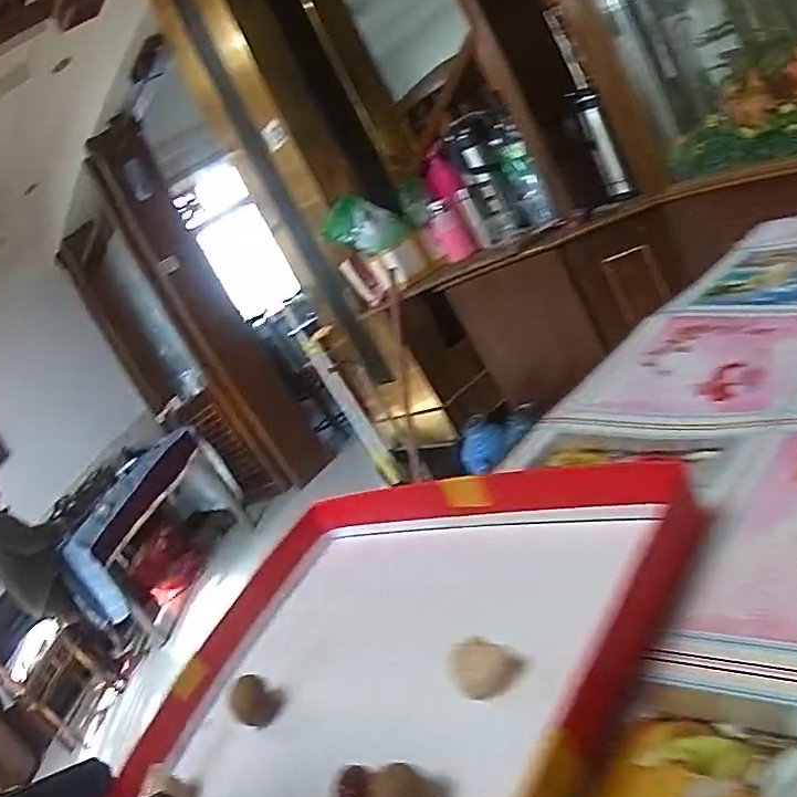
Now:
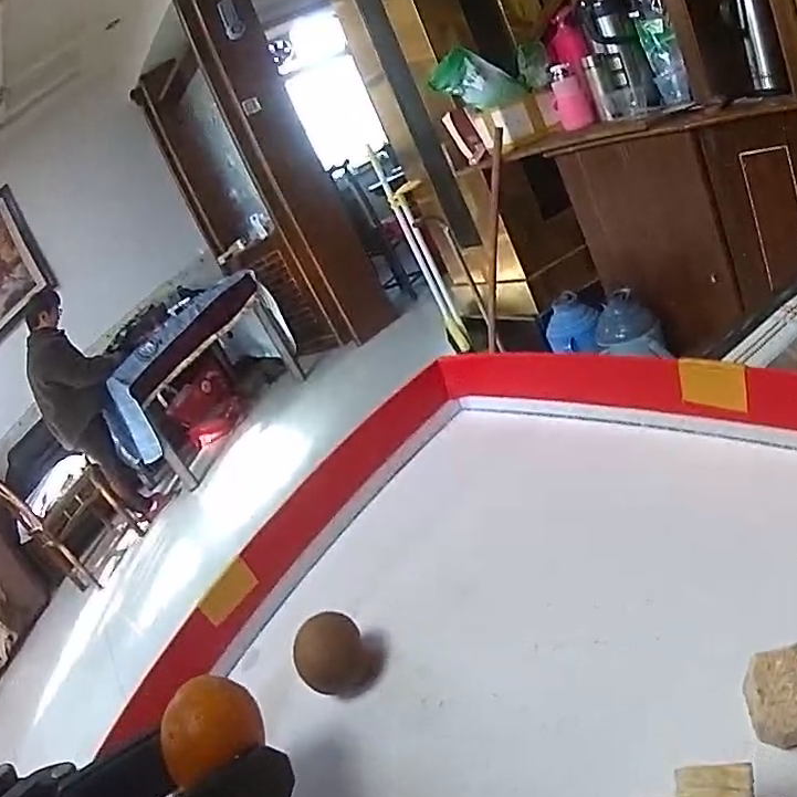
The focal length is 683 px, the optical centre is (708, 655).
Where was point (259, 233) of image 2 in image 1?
[192, 389]
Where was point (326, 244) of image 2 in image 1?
[257, 393]
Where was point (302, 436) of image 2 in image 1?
hidden
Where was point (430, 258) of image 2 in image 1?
[351, 398]
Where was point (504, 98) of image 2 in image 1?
[393, 239]
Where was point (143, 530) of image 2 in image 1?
[120, 688]
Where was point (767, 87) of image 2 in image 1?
[620, 193]
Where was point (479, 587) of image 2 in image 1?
[336, 649]
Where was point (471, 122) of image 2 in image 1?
[367, 265]
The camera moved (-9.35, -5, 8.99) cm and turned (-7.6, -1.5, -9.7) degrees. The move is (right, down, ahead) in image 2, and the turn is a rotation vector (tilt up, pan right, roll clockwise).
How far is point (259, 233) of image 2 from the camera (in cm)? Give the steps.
In image 1: (192, 389)
Lens distortion: too large to triangulate
Depth by eye ≈ 260.2 cm
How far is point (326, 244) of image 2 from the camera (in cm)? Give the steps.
In image 1: (257, 393)
Lens distortion: too large to triangulate
Depth by eye ≈ 258.7 cm
